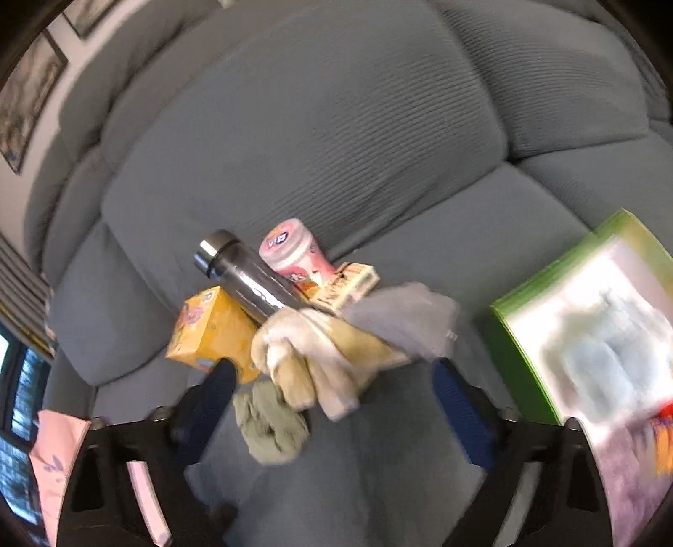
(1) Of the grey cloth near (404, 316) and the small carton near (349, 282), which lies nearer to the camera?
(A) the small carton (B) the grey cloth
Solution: (B) the grey cloth
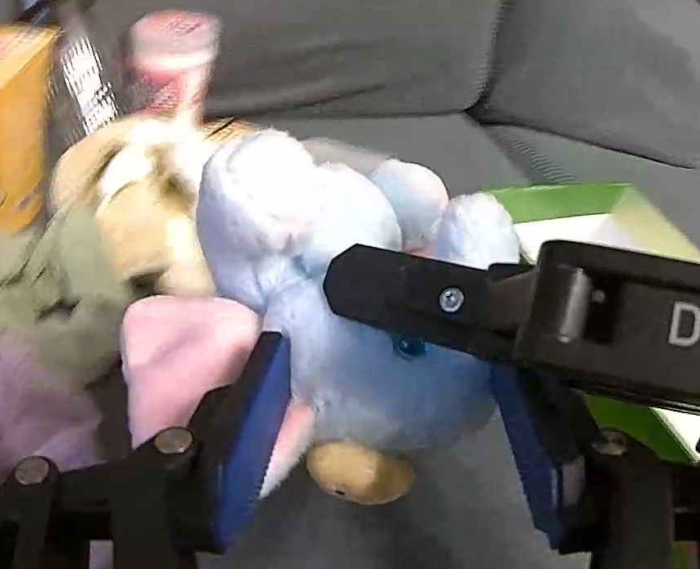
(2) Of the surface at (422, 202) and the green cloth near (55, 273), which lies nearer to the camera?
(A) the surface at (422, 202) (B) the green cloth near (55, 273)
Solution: (A) the surface at (422, 202)
